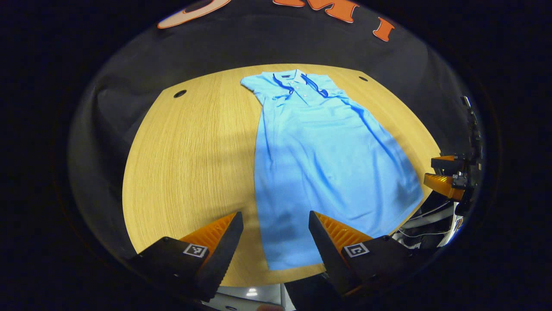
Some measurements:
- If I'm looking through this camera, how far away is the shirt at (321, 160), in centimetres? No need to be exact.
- about 23 cm
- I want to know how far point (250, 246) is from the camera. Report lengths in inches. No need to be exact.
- about 6 in
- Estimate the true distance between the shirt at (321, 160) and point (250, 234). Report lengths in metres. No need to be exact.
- about 0.18 m
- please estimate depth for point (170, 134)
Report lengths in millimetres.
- about 269 mm
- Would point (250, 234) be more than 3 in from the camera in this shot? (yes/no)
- yes
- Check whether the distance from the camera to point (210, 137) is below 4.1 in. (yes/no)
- no
